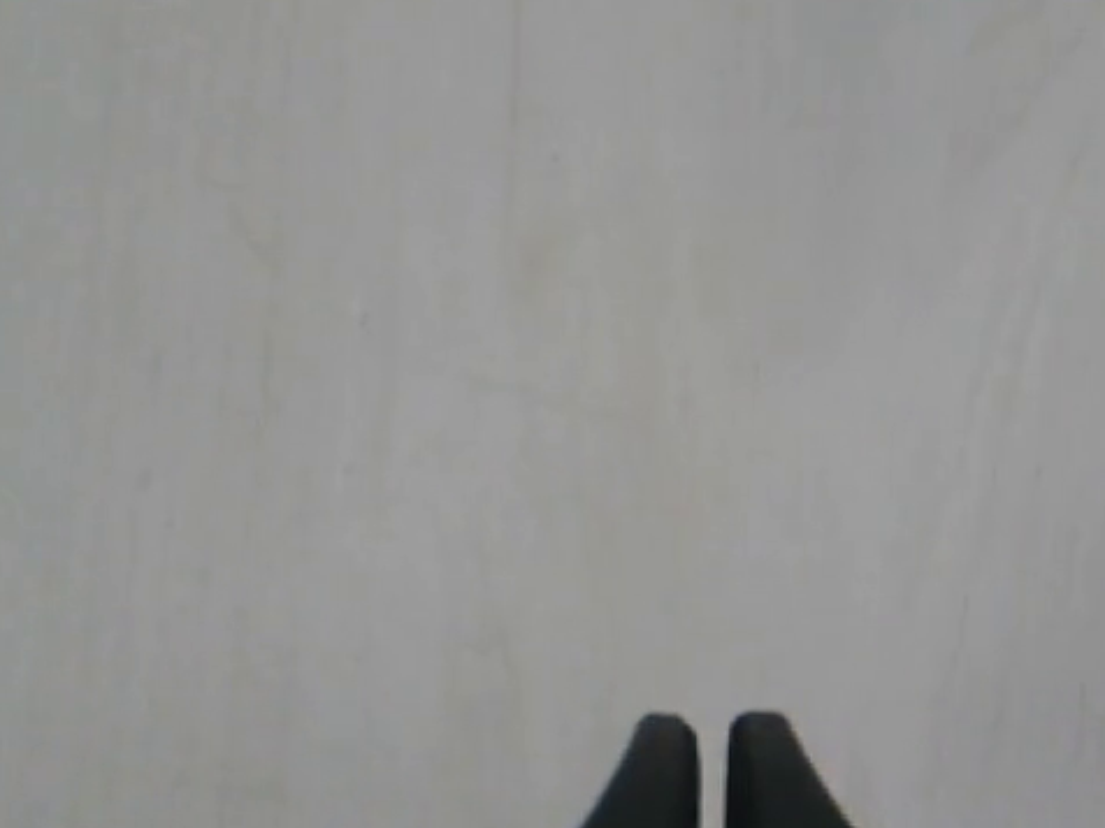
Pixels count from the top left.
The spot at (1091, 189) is 0 inches above the table.
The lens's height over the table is 6 inches.
